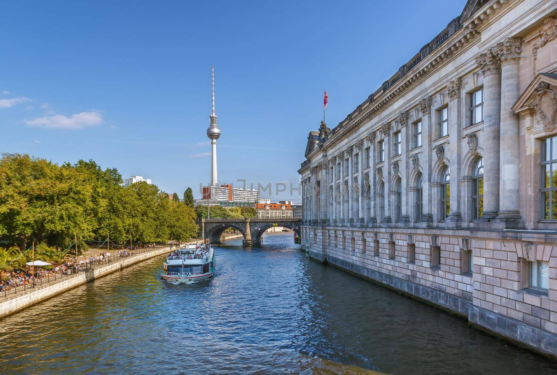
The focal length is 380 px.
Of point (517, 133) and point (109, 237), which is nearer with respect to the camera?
point (517, 133)

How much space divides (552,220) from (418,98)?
18.8 meters

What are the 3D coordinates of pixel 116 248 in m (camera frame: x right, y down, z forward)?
(-32.95, 12.45, 76.81)

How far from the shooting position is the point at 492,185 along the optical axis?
77.0ft

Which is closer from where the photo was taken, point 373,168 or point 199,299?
point 199,299

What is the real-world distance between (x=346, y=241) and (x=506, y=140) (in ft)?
115

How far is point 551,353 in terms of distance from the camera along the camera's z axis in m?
18.2

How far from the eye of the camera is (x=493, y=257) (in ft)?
72.7

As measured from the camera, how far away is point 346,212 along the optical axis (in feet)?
191

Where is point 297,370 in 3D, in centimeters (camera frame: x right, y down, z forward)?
(100, 982, 2020)

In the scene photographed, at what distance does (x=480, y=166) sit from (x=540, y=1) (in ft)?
36.2

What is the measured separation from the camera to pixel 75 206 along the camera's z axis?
46.6 meters

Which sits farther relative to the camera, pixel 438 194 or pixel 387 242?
pixel 387 242

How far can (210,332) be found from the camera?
2734 centimetres

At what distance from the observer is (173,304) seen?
36125 mm

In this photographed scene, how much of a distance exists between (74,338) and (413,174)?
31.4 meters

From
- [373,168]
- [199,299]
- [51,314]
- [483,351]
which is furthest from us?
[373,168]

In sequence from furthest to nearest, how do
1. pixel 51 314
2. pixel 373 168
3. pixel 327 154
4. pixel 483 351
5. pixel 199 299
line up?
pixel 327 154 → pixel 373 168 → pixel 199 299 → pixel 51 314 → pixel 483 351

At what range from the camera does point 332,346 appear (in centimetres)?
2339

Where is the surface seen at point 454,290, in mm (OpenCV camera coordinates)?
(13003, 7612, 27797)

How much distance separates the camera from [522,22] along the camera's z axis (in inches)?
844

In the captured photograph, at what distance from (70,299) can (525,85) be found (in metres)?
41.1

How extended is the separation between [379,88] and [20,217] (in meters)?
42.6
